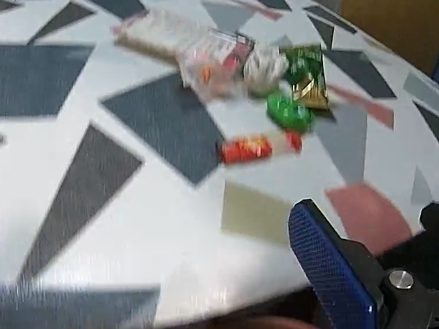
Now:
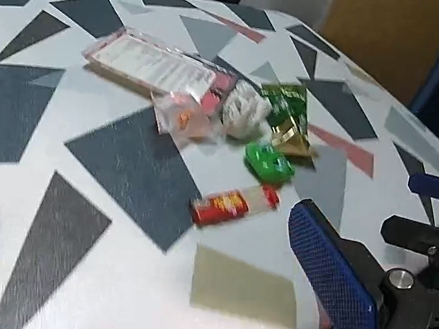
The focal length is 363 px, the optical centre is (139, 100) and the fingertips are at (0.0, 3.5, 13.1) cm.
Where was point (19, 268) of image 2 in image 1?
[58, 200]
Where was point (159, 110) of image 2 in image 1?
[183, 68]
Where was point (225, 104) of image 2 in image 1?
[245, 64]
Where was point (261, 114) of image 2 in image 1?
[279, 70]
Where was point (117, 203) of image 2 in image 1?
[149, 146]
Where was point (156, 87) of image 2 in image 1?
[181, 53]
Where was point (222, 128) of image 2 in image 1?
[244, 84]
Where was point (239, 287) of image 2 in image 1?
[267, 217]
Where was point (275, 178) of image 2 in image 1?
[296, 125]
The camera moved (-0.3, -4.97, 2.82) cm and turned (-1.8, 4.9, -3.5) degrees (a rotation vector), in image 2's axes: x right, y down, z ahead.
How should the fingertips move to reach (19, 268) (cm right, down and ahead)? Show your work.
Same point in image 1: (58, 200)
Lens distortion: too large to triangulate
Estimated depth ≈ 20.5 cm
Right of the camera ≈ -7.7 cm
Down from the camera ≈ 10.7 cm
Offset = (right, down, depth) − fingertips = (-7.7, 10.7, 20.5) − (0.0, 3.5, 13.1) = (-7.7, 7.2, 7.4) cm
Would the fingertips close on that exact spot? no
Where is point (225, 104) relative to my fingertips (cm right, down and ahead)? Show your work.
Same point in image 1: (245, 64)
Lens distortion: small
With the camera's turn undone = (245, 64) rotated by (1.8, -4.9, 3.5) degrees = (215, 59)
Parallax in y = 59 − 104 = -45 px
Pixels from centre = 59 − 100 = -41 px
Depth = (focal length × move down − pixels from centre × move ahead) / parallax = (363 × (-4.97) − (-41) × 2.82) / (-45) = (-1804.11 − (-115.62)) / (-45) = -1688.49 / (-45) = 37.5 cm
Right of the camera ≈ 9.0 cm
Down from the camera ≈ 0.4 cm
Offset = (right, down, depth) − fingertips = (9.0, 0.4, 37.5) − (0.0, 3.5, 13.1) = (9.0, -3.1, 24.4) cm
Would the fingertips close on that exact spot? no
